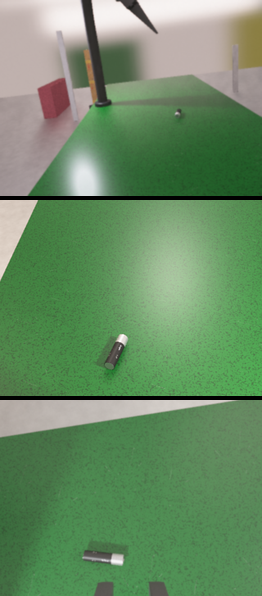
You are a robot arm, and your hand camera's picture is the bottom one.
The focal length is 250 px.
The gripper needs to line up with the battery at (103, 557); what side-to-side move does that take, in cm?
Just about 4 centimetres left.

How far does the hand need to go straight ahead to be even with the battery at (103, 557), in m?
The battery at (103, 557): 0.27 metres.

